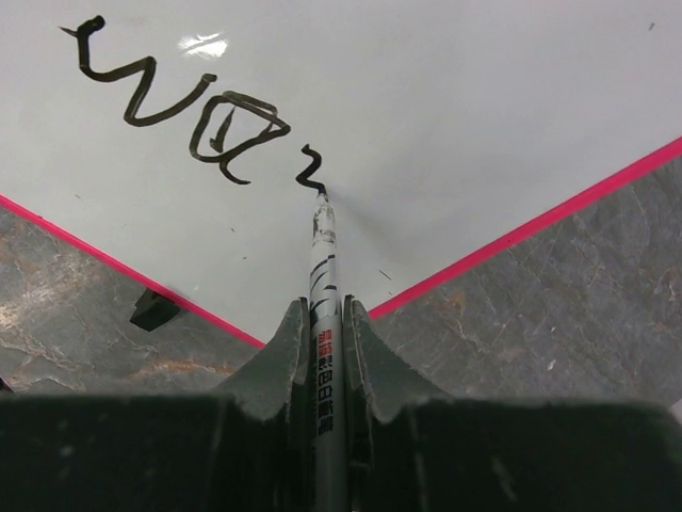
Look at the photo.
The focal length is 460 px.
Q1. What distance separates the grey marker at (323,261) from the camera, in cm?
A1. 14.9

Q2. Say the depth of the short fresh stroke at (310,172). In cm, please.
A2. 17.4

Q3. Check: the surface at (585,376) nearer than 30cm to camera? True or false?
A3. False

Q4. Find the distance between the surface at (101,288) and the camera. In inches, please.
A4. 10.0

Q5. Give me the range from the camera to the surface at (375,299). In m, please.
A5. 0.222

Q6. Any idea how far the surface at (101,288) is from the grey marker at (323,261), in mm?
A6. 166

